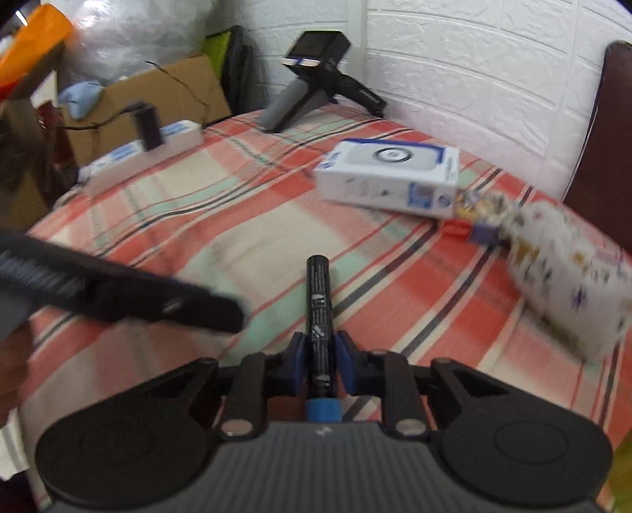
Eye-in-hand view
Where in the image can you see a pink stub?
I don't see the pink stub anywhere in the frame.
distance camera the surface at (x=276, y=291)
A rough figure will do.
Around 19 centimeters.
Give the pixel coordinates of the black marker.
(x=318, y=316)
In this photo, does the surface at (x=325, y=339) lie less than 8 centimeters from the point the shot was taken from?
No.
